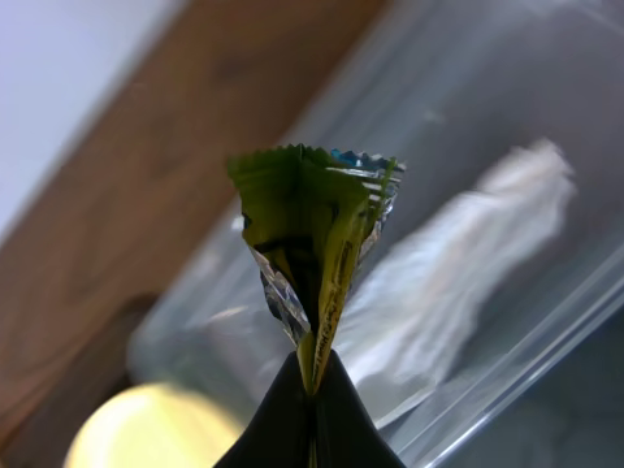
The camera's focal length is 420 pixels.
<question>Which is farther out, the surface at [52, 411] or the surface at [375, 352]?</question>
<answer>The surface at [52, 411]</answer>
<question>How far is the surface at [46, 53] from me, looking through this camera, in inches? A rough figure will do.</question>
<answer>12 inches</answer>
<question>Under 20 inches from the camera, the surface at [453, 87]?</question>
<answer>Yes</answer>
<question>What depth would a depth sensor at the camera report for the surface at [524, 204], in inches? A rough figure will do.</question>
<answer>9 inches</answer>
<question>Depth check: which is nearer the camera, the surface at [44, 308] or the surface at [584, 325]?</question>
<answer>The surface at [584, 325]</answer>
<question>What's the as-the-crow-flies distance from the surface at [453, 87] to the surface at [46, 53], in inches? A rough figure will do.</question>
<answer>11 inches</answer>
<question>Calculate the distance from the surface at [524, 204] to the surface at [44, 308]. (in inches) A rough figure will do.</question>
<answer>16 inches</answer>
